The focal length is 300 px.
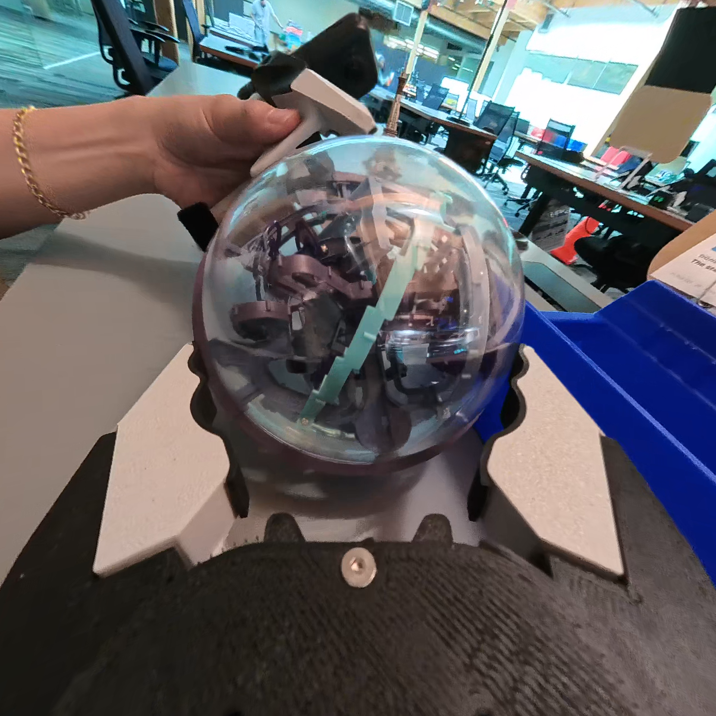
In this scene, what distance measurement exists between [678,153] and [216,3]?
19.866ft

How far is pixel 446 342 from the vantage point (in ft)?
0.341

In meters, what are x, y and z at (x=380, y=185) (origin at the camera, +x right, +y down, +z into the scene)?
(0.008, -0.061, 0.107)

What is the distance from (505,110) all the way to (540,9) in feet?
11.842

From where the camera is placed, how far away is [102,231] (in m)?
0.292

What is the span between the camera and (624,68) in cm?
452.5

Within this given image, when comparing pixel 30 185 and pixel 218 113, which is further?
pixel 30 185

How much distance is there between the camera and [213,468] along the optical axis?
7.0 centimetres

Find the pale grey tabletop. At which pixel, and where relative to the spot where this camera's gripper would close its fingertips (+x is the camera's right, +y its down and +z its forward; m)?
[77,348], offset (-0.182, 0.008, 0.043)

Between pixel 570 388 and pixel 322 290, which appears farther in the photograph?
pixel 570 388

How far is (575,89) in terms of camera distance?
468.7 centimetres

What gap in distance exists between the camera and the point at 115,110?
0.196 meters

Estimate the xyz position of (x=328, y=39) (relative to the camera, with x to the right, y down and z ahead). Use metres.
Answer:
(-0.021, -0.228, 0.215)

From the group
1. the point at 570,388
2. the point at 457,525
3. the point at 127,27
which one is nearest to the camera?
the point at 570,388

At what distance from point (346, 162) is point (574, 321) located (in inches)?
11.70

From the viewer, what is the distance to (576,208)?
1654 millimetres

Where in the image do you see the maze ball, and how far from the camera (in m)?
(358, 298), 0.101 m

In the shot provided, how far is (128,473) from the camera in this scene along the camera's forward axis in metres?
0.069

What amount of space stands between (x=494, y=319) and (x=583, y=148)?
6718 millimetres
